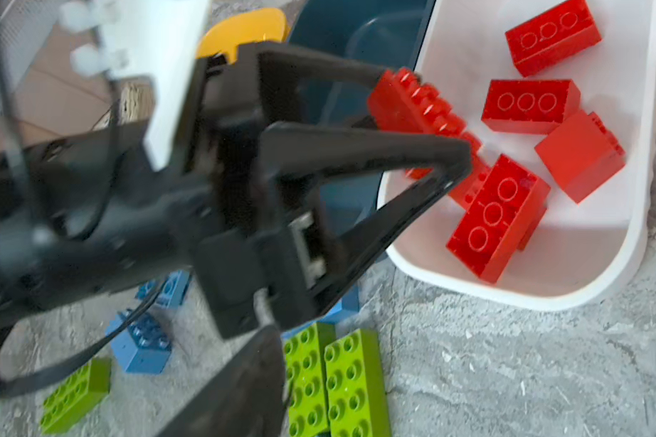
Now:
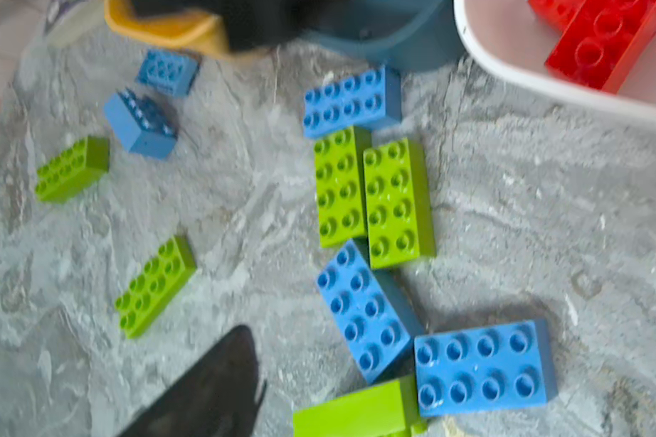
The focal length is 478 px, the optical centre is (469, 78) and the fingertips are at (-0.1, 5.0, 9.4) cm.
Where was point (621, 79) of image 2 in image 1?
[505, 260]
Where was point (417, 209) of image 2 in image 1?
[370, 398]
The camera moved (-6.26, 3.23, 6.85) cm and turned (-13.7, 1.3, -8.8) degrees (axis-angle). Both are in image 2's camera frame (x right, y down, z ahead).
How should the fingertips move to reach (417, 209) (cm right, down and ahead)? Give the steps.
Match in image 1: (370, 398)
Lens distortion: small
Corrected for the turn = (370, 398) rotated by (13.7, -1.3, 8.8) degrees = (336, 238)
Shift in x = 336 - 417 = -81 px
Pixels from centre = 336 - 469 = -133 px
Depth = (focal length × move right - pixels from centre × move ahead) / shift = (478 × (-6.26) - (-133) × 6.85) / (-81) = (-2992.28 - (-911.05)) / (-81) = -2081.23 / (-81) = 25.7 cm
Right of the camera ≈ -2.8 cm
Down from the camera ≈ 6.6 cm
Offset = (right, down, depth) - fingertips = (-2.8, 6.6, 25.7) - (-0.1, 5.0, 9.4) = (-2.7, 1.6, 16.3) cm
Between the fingers? no
